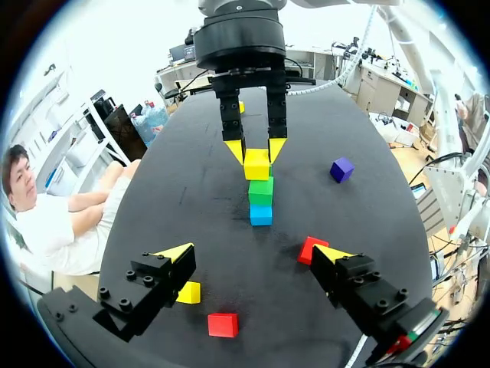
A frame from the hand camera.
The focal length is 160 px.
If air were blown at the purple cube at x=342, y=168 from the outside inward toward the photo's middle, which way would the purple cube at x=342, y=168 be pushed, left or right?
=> left
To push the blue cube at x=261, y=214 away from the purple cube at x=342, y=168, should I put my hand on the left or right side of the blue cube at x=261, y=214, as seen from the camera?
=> right
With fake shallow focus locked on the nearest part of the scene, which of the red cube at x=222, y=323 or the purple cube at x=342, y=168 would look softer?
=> the purple cube
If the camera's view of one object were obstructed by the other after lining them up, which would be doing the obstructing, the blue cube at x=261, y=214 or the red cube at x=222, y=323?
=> the red cube
